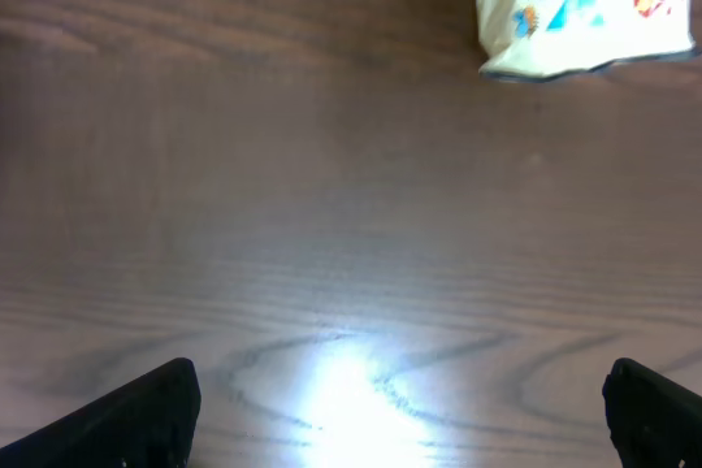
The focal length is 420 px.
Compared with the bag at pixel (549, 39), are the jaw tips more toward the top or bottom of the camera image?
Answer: bottom
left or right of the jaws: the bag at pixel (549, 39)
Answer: right
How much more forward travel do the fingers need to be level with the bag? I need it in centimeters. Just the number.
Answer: 19.9
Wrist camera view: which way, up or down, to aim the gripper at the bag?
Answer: up
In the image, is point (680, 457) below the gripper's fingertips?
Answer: yes
